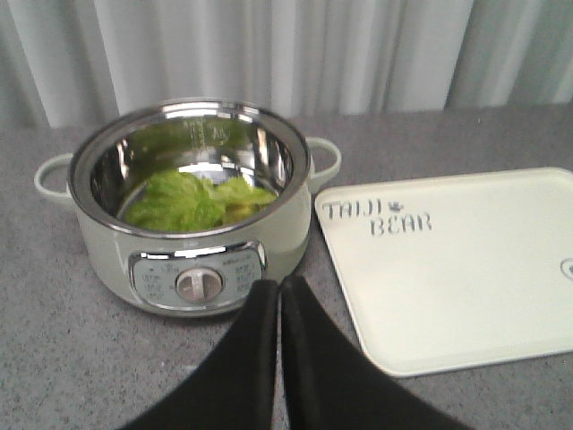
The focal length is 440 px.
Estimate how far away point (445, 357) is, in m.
0.420
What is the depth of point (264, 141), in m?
0.513
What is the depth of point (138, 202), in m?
0.499
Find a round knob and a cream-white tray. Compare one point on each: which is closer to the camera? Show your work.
Round knob: pixel (198, 284), depth ≈ 37.2 cm
Cream-white tray: pixel (454, 264), depth ≈ 50.7 cm
Depths: 37.2 < 50.7
Answer: round knob
